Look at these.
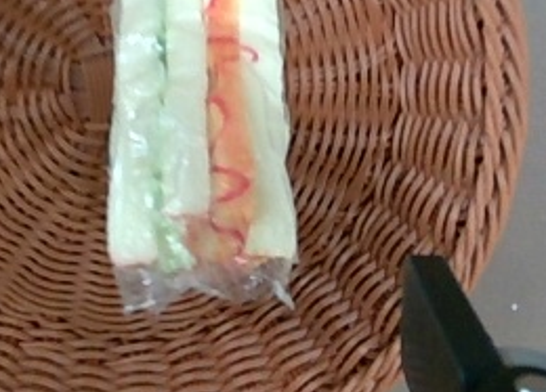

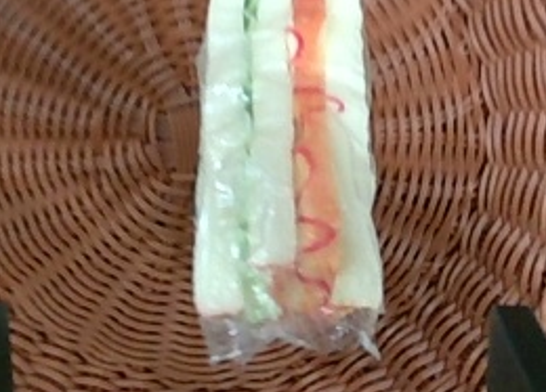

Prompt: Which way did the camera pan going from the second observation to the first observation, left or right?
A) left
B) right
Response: B

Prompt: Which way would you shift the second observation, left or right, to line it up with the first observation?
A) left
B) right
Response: A

